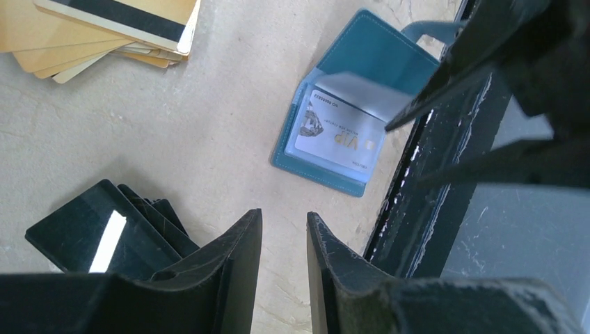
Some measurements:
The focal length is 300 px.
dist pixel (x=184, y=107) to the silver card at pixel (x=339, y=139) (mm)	135
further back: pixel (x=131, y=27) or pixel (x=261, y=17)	pixel (x=261, y=17)
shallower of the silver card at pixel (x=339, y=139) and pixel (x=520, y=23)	pixel (x=520, y=23)
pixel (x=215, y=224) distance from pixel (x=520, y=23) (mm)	233
